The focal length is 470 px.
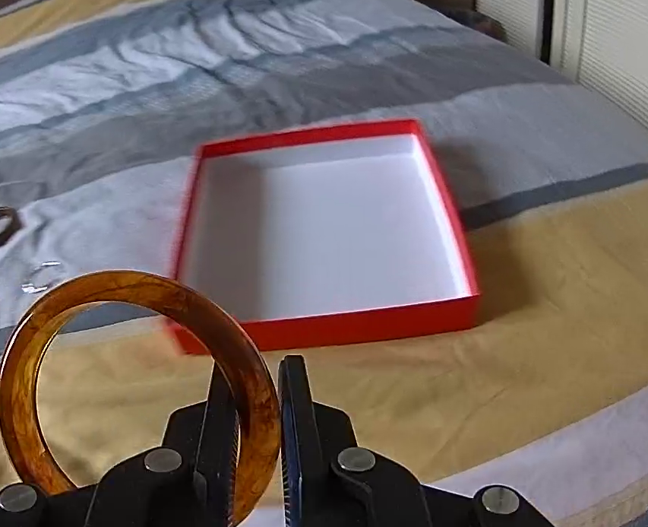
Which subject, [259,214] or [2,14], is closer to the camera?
[259,214]

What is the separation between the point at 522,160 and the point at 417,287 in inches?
7.28

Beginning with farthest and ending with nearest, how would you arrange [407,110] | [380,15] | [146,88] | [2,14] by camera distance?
[2,14] → [380,15] → [146,88] → [407,110]

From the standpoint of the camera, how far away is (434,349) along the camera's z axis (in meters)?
0.293

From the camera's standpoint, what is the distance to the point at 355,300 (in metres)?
0.331

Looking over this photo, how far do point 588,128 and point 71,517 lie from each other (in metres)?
0.548

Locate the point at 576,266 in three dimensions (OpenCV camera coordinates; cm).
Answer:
(19.4, 0.4, 32.1)

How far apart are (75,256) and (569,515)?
1.424ft

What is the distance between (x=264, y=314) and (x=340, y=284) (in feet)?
0.195

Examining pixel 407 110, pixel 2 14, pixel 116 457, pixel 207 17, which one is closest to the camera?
pixel 116 457

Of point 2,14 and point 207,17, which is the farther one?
point 2,14

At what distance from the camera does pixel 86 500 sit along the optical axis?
2.63 inches

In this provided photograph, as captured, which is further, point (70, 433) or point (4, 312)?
point (4, 312)

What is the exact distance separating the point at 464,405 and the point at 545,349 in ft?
0.230

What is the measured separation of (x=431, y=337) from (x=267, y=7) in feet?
2.944

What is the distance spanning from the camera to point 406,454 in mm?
247

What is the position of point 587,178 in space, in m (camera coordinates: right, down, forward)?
(0.252, -0.076, 0.388)

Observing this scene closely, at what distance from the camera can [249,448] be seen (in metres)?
0.103

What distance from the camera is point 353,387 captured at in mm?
280

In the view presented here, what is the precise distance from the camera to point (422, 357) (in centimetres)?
28.9

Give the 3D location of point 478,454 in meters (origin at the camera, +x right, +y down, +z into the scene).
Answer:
(0.090, 0.107, 0.241)

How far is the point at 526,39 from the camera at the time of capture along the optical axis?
139.0 centimetres

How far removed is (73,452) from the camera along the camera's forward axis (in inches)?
10.19
